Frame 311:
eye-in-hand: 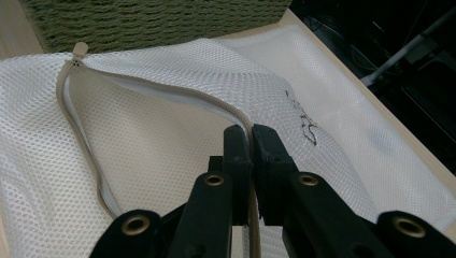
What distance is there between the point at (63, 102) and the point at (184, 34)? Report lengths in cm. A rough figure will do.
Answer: 18 centimeters
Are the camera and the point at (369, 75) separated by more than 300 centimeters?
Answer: no
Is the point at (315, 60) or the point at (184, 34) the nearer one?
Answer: the point at (184, 34)
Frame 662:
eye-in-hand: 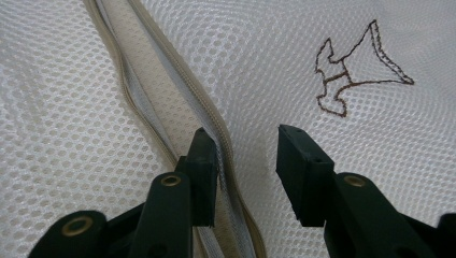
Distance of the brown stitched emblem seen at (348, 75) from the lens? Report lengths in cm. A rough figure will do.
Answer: 16 centimeters
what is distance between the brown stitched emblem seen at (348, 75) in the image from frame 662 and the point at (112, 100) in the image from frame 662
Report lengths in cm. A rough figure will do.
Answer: 15 centimeters
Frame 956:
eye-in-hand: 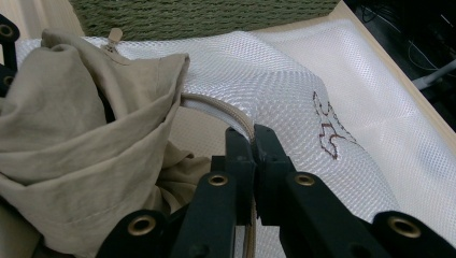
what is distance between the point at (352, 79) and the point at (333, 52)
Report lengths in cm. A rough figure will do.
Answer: 5 centimeters
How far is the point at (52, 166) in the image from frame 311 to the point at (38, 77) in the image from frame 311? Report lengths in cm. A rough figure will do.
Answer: 8 centimeters
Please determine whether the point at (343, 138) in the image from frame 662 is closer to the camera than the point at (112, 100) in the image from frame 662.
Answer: no
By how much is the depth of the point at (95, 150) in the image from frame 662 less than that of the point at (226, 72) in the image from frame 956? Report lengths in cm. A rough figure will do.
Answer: 18 centimeters
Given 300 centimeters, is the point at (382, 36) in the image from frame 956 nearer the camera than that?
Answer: yes
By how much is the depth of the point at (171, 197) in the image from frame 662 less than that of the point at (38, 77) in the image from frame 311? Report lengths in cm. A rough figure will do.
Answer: 15 centimeters
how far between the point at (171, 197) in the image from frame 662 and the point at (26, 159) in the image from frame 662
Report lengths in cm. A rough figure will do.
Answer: 8 centimeters
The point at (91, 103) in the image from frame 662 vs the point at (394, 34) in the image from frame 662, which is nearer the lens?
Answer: the point at (91, 103) in the image from frame 662
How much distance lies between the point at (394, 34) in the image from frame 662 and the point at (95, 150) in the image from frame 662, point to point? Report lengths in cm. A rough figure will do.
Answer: 23 centimeters
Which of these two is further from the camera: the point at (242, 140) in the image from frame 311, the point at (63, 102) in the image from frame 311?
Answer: the point at (63, 102) in the image from frame 311
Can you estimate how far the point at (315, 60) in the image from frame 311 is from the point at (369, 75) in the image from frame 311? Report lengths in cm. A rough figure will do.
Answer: 133 centimeters
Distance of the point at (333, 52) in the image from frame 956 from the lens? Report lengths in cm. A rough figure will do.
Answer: 36 centimeters
